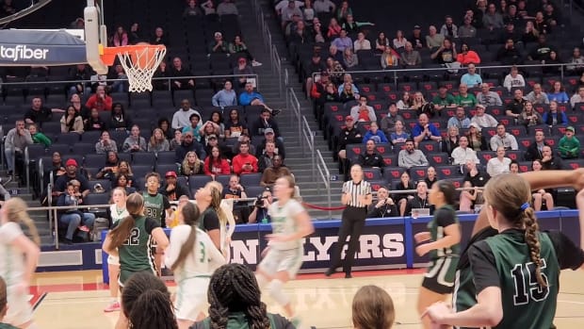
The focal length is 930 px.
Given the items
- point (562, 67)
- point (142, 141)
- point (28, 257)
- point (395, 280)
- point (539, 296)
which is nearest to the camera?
point (539, 296)

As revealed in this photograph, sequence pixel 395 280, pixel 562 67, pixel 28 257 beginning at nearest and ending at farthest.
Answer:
pixel 28 257, pixel 395 280, pixel 562 67

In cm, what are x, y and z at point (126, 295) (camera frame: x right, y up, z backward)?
(-87, -69, -492)

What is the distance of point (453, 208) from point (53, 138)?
12.8 meters

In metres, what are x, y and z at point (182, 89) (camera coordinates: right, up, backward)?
(-2.62, 1.80, -22.30)

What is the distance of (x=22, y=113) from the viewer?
21.0 meters

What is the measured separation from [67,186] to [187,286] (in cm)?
959

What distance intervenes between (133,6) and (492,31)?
32.7 feet

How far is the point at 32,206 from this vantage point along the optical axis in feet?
62.2

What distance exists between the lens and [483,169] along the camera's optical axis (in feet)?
62.3

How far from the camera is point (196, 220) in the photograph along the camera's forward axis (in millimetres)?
8578

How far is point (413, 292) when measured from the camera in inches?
547

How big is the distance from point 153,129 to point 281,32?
24.4ft

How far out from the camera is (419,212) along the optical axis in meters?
16.6

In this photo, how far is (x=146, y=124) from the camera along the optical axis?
67.3 ft

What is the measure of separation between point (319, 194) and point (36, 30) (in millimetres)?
9478

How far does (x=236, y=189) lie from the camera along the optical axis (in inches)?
687

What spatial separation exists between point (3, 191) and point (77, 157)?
1.84 meters

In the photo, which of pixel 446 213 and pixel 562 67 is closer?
pixel 446 213

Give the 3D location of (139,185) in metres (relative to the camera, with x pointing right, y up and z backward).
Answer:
(-2.93, -0.40, -17.95)

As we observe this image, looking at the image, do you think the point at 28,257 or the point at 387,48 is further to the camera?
the point at 387,48

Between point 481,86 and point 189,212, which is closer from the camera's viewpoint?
point 189,212

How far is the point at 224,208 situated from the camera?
12.0 meters
